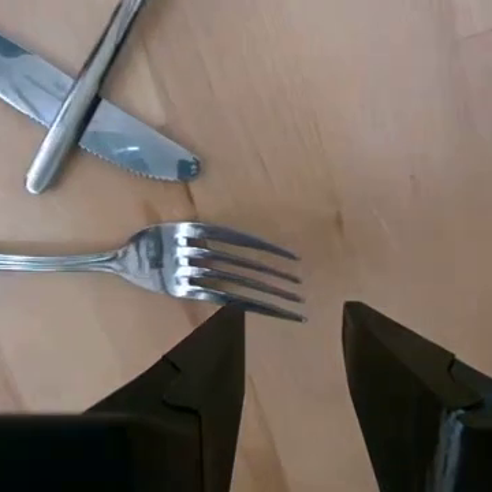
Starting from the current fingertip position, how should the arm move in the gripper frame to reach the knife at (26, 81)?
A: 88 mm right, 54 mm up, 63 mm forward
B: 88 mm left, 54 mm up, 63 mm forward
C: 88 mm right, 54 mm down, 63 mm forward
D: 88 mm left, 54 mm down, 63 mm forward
B
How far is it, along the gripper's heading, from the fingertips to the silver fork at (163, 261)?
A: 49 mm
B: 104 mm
A
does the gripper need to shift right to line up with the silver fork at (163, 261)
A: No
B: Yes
A
